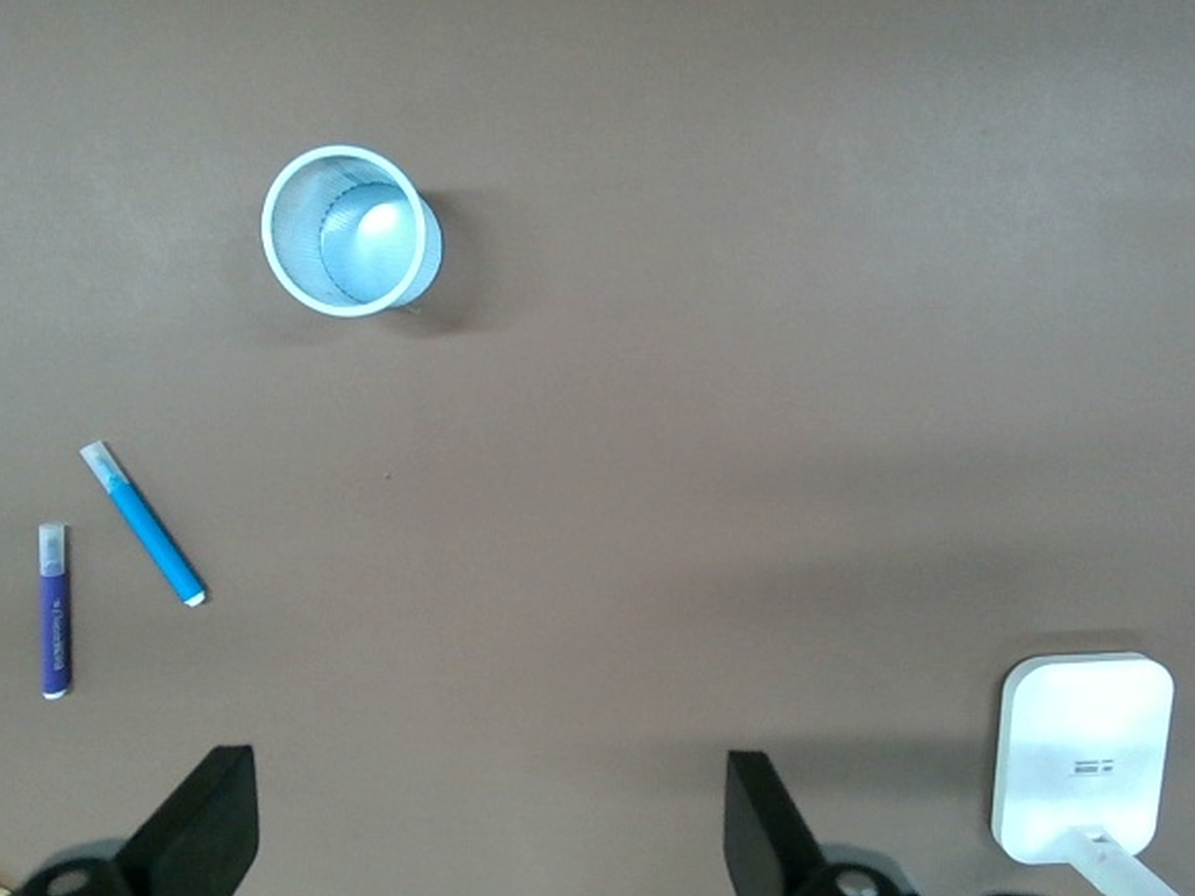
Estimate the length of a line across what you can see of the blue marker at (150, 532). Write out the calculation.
True size ≈ 13.2 cm
Edges: (90, 445), (199, 603)
Apparent size = √((199 - 90)² + (603 - 445)²) = 192 px
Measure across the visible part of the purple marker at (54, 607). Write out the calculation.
True size ≈ 12.9 cm
Edges: (53, 523), (57, 696)
Apparent size = √((57 - 53)² + (696 - 523)²) = 173 px
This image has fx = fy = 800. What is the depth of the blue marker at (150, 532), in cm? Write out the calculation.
Depth = focal length × true size / apparent size = 800 × 13.2 / 192 = 55.0 cm
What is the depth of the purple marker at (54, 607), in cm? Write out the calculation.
Depth = focal length × true size / apparent size = 800 × 12.9 / 173 = 59.7 cm
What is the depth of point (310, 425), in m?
0.549
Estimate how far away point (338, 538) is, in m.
0.565
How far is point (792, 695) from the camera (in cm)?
59.0
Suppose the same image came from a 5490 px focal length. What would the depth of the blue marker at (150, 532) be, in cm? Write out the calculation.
Depth = focal length × true size / apparent size = 5490 × 13.2 / 192 = 377.4 cm
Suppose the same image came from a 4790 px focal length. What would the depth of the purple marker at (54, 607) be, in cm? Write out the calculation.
Depth = focal length × true size / apparent size = 4790 × 12.9 / 173 = 357.2 cm
